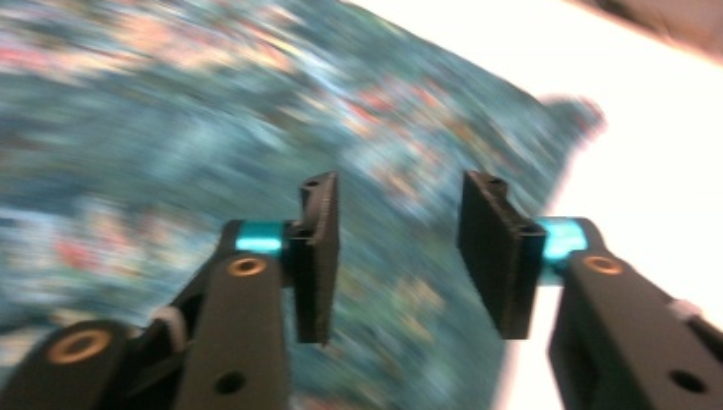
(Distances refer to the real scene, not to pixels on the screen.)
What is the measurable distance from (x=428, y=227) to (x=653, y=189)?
0.496 ft

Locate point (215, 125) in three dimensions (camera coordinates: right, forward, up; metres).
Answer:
(-0.076, 0.199, 0.041)

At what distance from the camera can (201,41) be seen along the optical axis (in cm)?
24.5

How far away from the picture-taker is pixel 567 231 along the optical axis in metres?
0.08

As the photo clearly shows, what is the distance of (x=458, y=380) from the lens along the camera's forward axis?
0.456ft

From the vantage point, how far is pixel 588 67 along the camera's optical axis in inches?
11.80

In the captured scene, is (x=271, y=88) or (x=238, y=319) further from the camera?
(x=271, y=88)

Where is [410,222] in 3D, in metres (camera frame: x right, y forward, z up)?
(0.022, 0.174, -0.008)

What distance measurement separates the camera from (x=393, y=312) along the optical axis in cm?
15.0

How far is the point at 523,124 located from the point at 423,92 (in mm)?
64

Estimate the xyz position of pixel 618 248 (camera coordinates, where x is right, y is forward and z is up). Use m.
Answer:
(0.129, 0.191, -0.022)

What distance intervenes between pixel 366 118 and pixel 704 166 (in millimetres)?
220

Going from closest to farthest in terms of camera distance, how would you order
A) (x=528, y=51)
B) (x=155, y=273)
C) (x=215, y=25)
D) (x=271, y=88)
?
(x=155, y=273) → (x=271, y=88) → (x=215, y=25) → (x=528, y=51)

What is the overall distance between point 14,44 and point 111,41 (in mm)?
48

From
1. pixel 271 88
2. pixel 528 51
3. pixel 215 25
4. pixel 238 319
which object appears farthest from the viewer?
pixel 528 51

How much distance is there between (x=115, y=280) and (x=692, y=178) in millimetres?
315

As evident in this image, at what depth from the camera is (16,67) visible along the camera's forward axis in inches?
8.11

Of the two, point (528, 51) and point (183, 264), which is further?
point (528, 51)

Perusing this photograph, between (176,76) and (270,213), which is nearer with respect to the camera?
(270,213)

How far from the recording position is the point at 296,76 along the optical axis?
23.4 centimetres

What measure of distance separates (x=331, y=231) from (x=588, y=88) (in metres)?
0.27

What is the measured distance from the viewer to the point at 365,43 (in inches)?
10.59

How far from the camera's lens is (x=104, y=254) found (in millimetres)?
150
